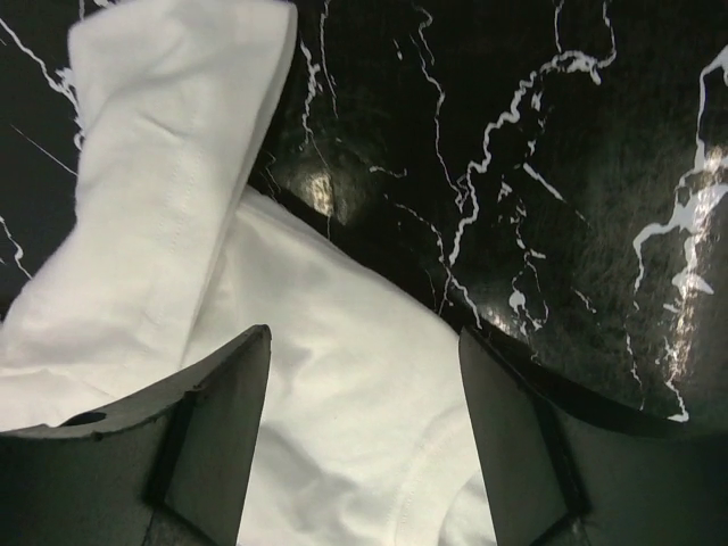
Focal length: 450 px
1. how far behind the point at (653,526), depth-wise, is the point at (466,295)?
116 millimeters.
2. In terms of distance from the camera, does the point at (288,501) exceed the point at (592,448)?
Yes.
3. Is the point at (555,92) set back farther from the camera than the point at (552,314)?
No.
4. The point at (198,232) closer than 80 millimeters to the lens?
No.
